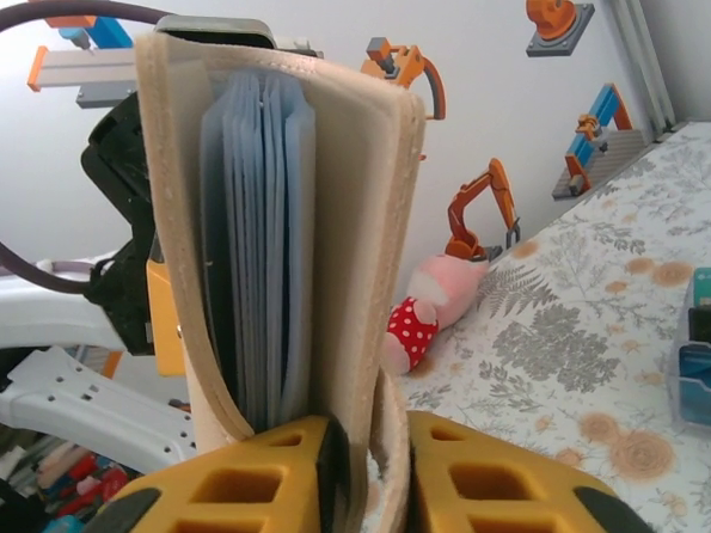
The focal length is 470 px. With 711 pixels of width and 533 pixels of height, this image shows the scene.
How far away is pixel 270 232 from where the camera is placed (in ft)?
0.244

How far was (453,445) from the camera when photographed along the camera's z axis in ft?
0.246

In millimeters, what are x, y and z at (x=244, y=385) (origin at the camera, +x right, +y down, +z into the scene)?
(-19, 21, 83)

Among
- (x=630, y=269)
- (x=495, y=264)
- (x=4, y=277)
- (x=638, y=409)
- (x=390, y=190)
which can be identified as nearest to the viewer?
(x=390, y=190)

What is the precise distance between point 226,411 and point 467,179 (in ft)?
2.379

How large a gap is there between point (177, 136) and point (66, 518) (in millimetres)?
917

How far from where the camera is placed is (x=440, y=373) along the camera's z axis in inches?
23.17

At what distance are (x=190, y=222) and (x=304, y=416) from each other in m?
0.042

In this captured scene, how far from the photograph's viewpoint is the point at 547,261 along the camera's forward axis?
0.643 meters

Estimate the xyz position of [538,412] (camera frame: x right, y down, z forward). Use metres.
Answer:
(0.180, 0.144, 0.461)

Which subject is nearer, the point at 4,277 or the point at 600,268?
the point at 4,277

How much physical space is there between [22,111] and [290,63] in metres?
0.675

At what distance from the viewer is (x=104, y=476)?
0.841 metres

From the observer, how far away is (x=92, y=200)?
642mm

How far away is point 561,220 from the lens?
701mm

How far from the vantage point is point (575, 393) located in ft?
1.481

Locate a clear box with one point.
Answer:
(710, 361)

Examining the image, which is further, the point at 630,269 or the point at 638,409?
the point at 630,269
